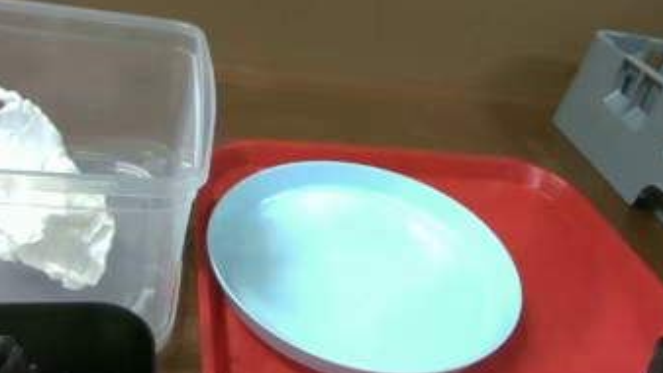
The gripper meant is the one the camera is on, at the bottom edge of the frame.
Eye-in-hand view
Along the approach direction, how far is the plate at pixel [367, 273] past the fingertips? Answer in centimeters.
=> 24cm
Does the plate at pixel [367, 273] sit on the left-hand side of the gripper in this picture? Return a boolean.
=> false
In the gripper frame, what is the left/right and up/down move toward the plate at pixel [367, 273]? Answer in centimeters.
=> right by 2cm / down by 17cm
